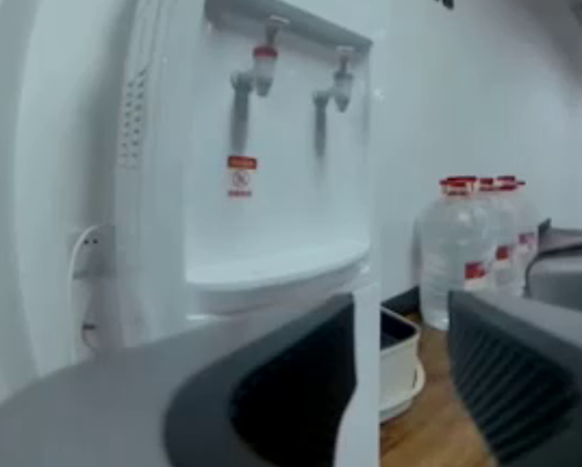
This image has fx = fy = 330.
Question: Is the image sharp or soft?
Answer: The image is rather soft and blurry.

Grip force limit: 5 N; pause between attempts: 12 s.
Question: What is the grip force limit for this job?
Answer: The grip force limit is 5 N.

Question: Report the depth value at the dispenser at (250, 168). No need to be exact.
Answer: 359 millimetres

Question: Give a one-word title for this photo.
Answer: Hydration

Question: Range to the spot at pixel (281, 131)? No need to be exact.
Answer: 372 millimetres

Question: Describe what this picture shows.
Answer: A gripper's two dark, ridged fingers are in front of a white water dispenser with two taps, with large clear bottles with red caps standing against the wall to the right.

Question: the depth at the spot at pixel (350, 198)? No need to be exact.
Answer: 438 millimetres

